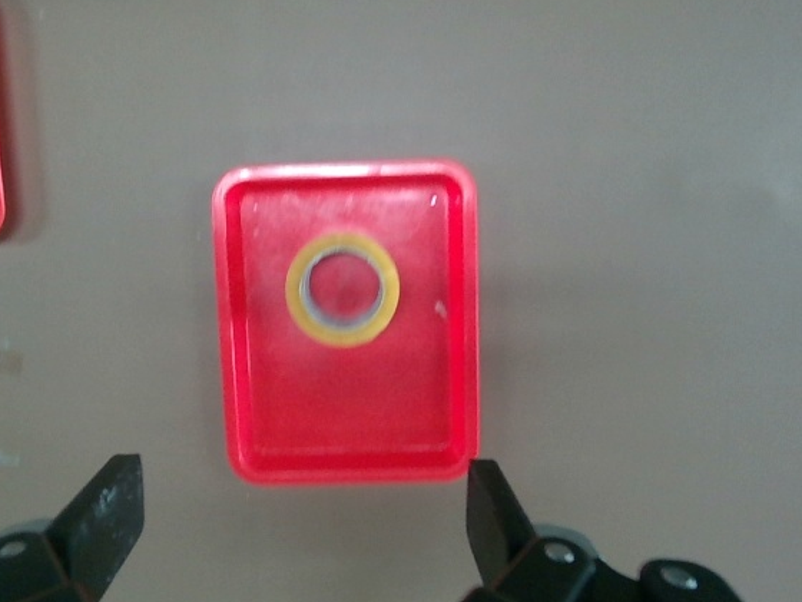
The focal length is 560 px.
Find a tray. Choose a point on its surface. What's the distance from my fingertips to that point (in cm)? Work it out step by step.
Where the fingertips would meet: pixel (310, 472), depth ≈ 16.4 cm
Tray: pixel (344, 466), depth ≈ 59.8 cm
Forward = object depth − fingertip depth = 59.8 − 16.4 = 43.4 cm
Right of the fingertips ≈ 0.8 cm
Down from the fingertips ≈ 15.2 cm
Straight-line distance = √(forward² + right² + down²) = √(43.4² + 0.8² + 15.2²) = 46.0 cm
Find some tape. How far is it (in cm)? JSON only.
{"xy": [344, 287], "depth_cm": 59.1}
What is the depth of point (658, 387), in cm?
59.6
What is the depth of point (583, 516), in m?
0.612
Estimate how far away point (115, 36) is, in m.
0.575
